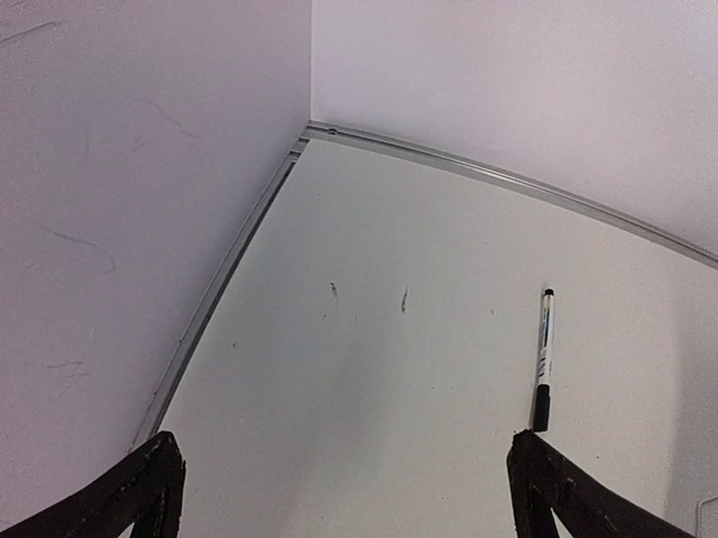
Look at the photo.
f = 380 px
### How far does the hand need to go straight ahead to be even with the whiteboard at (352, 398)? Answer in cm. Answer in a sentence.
To be level with the whiteboard at (352, 398), the gripper must still advance 14.7 centimeters.

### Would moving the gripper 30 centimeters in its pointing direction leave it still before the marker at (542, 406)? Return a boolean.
false

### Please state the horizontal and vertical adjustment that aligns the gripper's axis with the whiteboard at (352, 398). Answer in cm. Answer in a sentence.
In the gripper frame, pointing the fingers straight at the whiteboard at (352, 398) calls for a shift of 0.2 centimeters to the right and 12.9 centimeters down.

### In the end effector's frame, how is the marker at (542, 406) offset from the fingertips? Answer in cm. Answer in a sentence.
Using the gripper's own axes, the move from the fingertips to the marker at (542, 406) is 16.1 centimeters to the right, 14.1 centimeters down and 13.6 centimeters forward.

